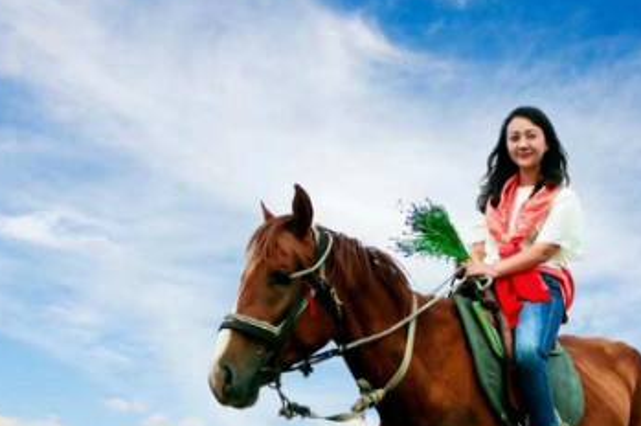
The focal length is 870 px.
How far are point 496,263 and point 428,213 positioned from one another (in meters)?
0.86

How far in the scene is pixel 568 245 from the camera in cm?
583

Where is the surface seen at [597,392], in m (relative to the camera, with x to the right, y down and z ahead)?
(2.14, 1.38, 6.46)

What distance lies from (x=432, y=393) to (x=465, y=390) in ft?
0.82

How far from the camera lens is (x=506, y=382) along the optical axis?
557 cm

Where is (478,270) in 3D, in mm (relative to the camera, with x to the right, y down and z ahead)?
(1047, 385, 5660)

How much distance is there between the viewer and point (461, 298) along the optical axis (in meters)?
5.70

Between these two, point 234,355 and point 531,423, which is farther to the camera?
point 531,423

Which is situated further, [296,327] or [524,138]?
[524,138]

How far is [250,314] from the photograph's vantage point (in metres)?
4.86

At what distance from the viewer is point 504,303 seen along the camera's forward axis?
5807 mm

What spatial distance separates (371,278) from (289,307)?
0.63 metres

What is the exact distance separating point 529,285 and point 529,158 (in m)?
0.97

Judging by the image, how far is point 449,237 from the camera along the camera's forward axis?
6364mm

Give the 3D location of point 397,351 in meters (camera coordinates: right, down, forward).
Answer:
(0.47, 0.85, 5.23)

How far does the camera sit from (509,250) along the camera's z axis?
6067mm

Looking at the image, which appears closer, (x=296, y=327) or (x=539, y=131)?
(x=296, y=327)

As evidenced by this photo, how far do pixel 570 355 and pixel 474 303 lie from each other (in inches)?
52.0

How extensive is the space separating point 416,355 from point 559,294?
4.16 ft

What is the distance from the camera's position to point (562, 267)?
19.6ft

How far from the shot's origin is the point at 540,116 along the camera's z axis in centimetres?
631
